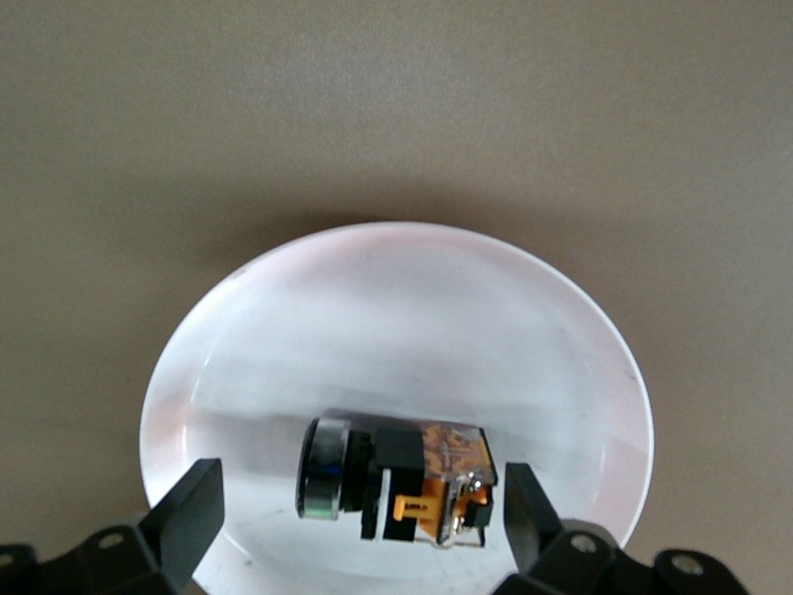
In the gripper's own frame, what's the up/down move from the current aim to the pink plate at pixel column 397, row 310?
Shift 0.054 meters up to line up.

What is the depth gap between the gripper fingertips and the pink plate at pixel column 397, row 310, along the approach direction only?
Looks like 0.016 meters.

What lateral offset do the fingertips have to make up to be aligned with the orange switch at pixel column 397, row 480?
My estimate is 0.010 meters to the right.

